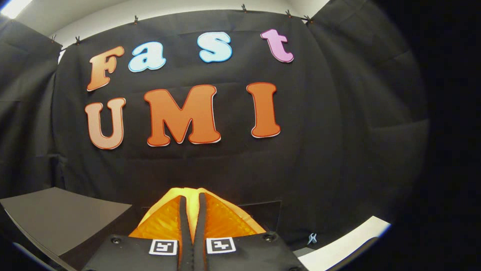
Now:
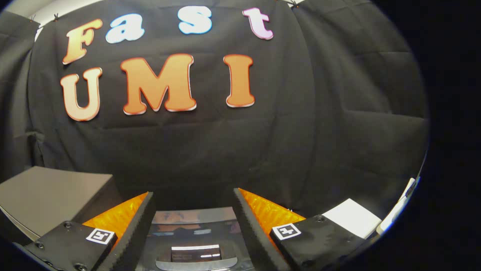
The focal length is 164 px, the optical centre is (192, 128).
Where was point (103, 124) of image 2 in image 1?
[127, 155]
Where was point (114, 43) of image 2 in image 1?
[137, 72]
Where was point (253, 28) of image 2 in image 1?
[273, 51]
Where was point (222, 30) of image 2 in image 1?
[243, 56]
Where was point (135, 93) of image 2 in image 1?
[158, 126]
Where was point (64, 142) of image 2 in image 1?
[87, 168]
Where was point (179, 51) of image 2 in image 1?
[202, 81]
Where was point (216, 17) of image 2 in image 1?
[235, 43]
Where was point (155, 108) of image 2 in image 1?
[179, 141]
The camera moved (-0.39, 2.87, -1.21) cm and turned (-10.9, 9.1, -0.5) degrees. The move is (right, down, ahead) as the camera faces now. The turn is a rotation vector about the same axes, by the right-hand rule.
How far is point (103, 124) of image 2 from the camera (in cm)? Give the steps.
Match in image 1: (127, 155)
Lens distortion: too large to triangulate
Depth: about 80.0 cm
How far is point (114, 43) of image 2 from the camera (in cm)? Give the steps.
Match in image 1: (137, 72)
Lens distortion: too large to triangulate
Depth: about 76.0 cm
